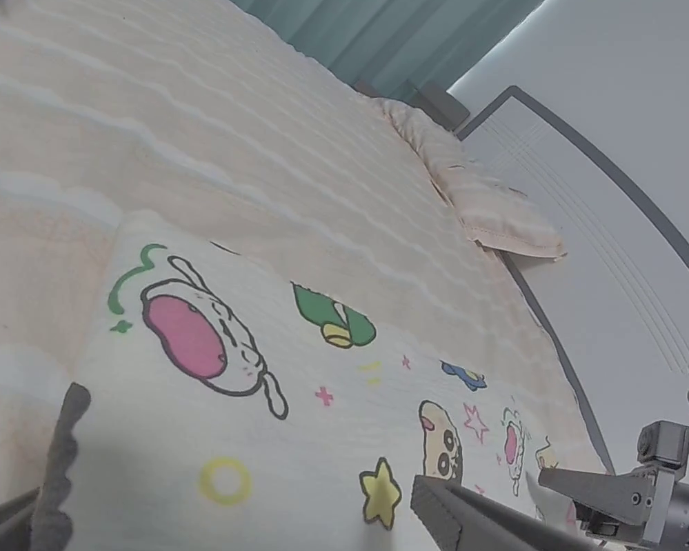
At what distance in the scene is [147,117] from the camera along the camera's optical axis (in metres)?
0.193

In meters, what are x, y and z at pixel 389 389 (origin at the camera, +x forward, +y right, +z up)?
(0.141, 0.019, -0.045)

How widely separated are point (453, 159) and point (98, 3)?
873mm

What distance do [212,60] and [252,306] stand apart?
0.382 metres

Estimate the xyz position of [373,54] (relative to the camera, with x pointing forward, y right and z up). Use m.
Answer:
(1.472, 0.167, 0.955)

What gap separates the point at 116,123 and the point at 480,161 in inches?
53.38

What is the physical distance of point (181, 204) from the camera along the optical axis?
0.167 meters

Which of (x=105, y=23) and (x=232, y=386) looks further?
(x=105, y=23)

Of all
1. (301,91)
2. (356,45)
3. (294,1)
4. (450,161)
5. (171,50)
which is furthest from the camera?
(356,45)

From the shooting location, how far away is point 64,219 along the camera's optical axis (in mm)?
108

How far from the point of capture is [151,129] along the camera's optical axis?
18.8cm

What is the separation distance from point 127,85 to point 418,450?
275 mm

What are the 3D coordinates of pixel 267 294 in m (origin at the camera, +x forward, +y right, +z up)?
(0.123, -0.027, -0.007)

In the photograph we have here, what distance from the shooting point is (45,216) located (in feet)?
0.337

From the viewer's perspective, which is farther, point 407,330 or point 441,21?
point 441,21

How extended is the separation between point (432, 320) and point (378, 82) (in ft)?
5.162

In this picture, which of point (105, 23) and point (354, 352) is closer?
point (354, 352)

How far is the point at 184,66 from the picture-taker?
0.296m

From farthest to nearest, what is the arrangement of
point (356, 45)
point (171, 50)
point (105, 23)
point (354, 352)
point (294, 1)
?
point (356, 45)
point (294, 1)
point (171, 50)
point (105, 23)
point (354, 352)

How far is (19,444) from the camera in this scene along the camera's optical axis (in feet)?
0.196

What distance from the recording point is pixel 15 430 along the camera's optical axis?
6.1 centimetres

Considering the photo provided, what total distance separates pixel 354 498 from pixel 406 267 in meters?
0.281

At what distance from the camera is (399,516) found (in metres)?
0.101
